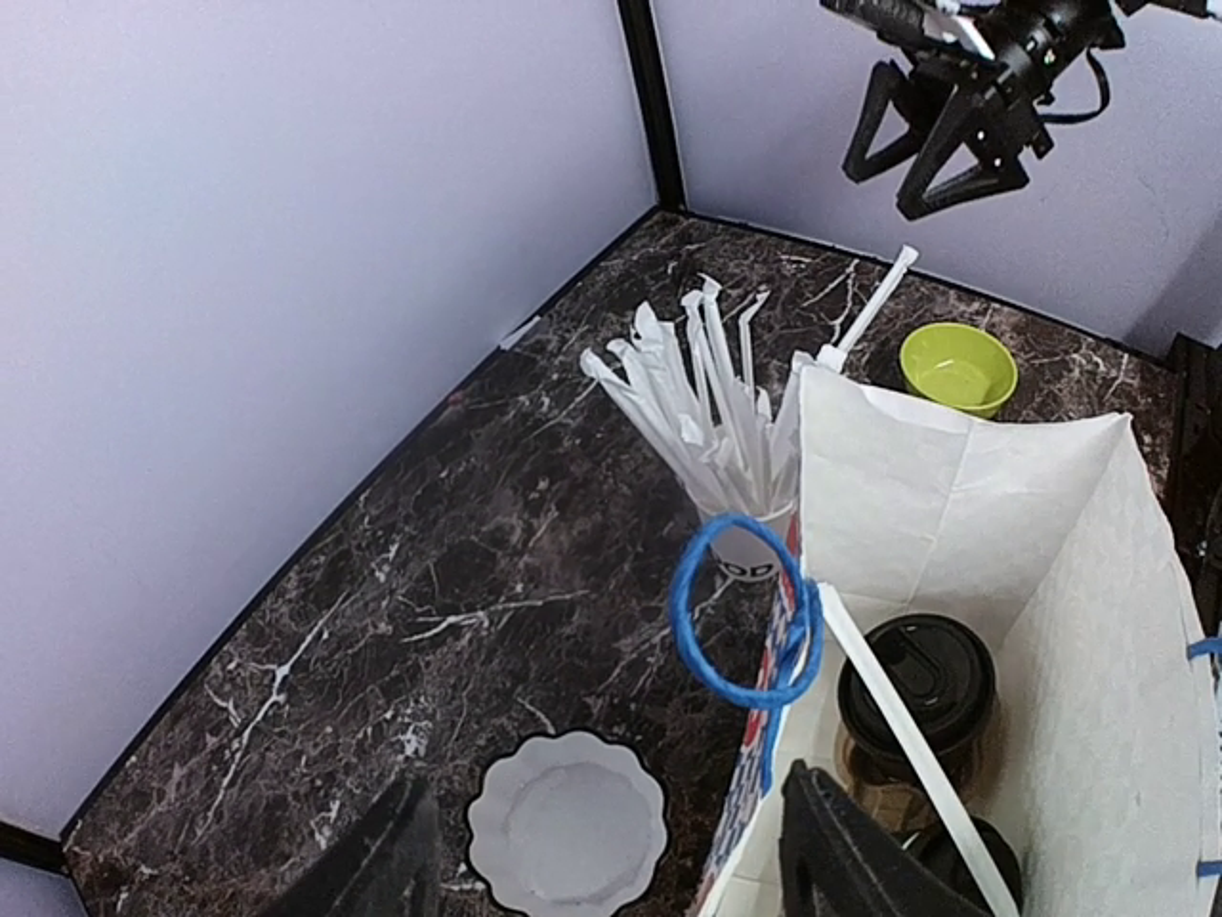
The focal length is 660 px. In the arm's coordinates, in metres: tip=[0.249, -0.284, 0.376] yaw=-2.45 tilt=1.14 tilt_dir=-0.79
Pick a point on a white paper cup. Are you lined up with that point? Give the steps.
White paper cup: at (745, 558)
Going straight down, the gripper lands at: (716, 894)
Error right in the picture: about 0.043 m
Error up in the picture: about 0.234 m
Picture right, in the arm's axes = (cos(yaw), sin(yaw)) = (cos(-2.45), sin(-2.45)) = (-0.770, -0.638)
Picture up, in the arm's axes = (-sin(yaw), cos(yaw)) = (0.638, -0.770)
Move = error right * picture right + error up * picture up = 0.043 * (-0.770, -0.638) + 0.234 * (0.638, -0.770) = (0.116, -0.208) m
Goal = tip + move = (0.249, -0.284) + (0.116, -0.208) = (0.365, -0.492) m
Length of the move = sqrt(0.116^2 + (-0.208)^2) = 0.238 m
Lined up (within 0.02 m)? 0.238 >= 0.02, so no
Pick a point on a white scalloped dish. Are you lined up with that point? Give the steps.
White scalloped dish: at (566, 820)
Going straight down, the gripper lands at: (716, 894)
Error right in the picture: about -0.101 m
Error up in the picture: about 0.057 m
Picture right, in the arm's axes = (cos(yaw), sin(yaw)) = (cos(-2.45), sin(-2.45)) = (-0.770, -0.638)
Picture up, in the arm's axes = (-sin(yaw), cos(yaw)) = (0.638, -0.770)
Move = error right * picture right + error up * picture up = -0.101 * (-0.770, -0.638) + 0.057 * (0.638, -0.770) = (0.114, 0.021) m
Goal = tip + move = (0.249, -0.284) + (0.114, 0.021) = (0.363, -0.263) m
Length of the move = sqrt(0.114^2 + 0.021^2) = 0.116 m
Lined up (within 0.02 m)? 0.116 >= 0.02, so no
